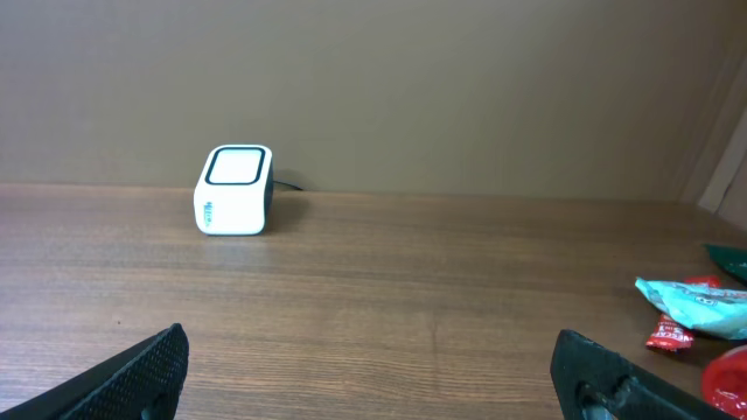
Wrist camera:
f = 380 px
Question: How far is the white box-shaped scanner in front of your fingers, counting only the gripper's forward direction (cm)? Answer in JSON.
Answer: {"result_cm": 38.6}

Question: Tell me whether the white box-shaped scanner is left or right of the end effector. Answer in JSON.
Answer: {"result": "left"}

